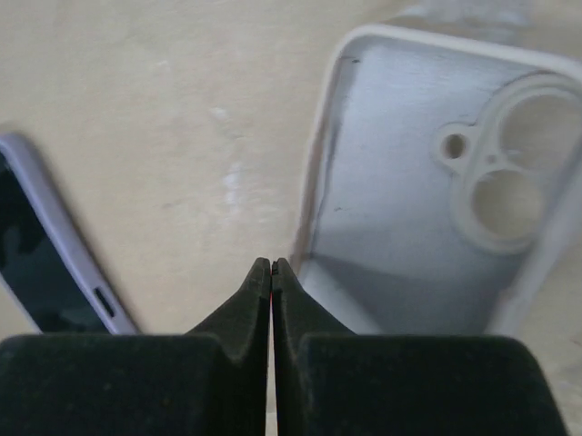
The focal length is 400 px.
Query: The point at x=522, y=141 is how far from the camera?
a. 120mm
b. 40mm
c. 69mm
d. 23mm
Result: a. 120mm
Query: The point at x=192, y=64 is less than 300mm from camera, true?
a. Yes
b. No
Result: a. Yes
Query: how about the point at x=28, y=304, is it farther than 130mm from the camera
a. No
b. Yes
Result: b. Yes
Query: Could you tell me how far apart the point at x=28, y=304 and the point at x=292, y=331 really are?
a. 43mm
b. 74mm
c. 128mm
d. 221mm
Result: d. 221mm
